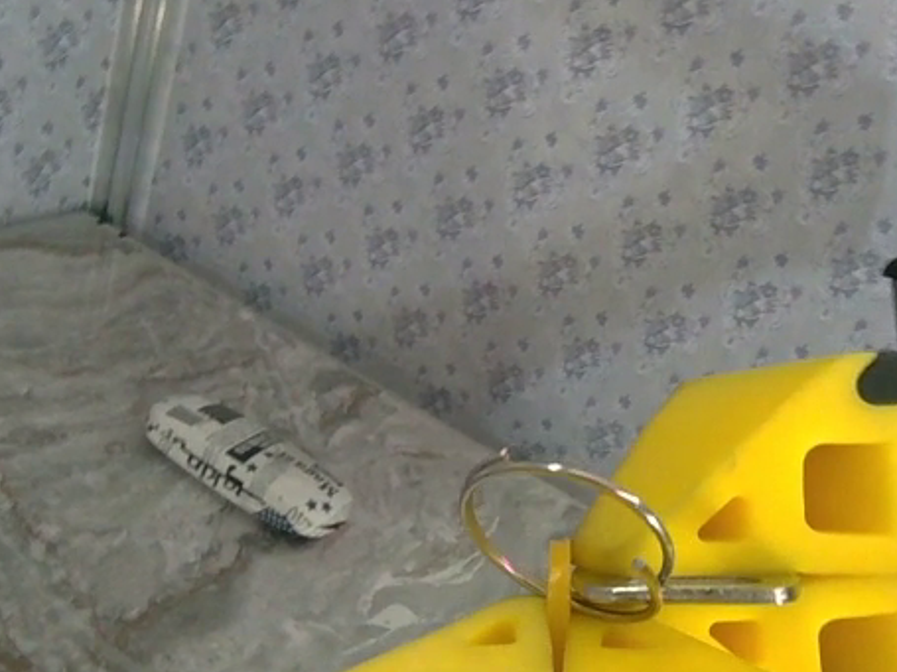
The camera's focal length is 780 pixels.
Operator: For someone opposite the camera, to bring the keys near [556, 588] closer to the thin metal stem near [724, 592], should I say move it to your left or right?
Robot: left
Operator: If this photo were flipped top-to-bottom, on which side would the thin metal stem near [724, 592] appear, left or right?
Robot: right
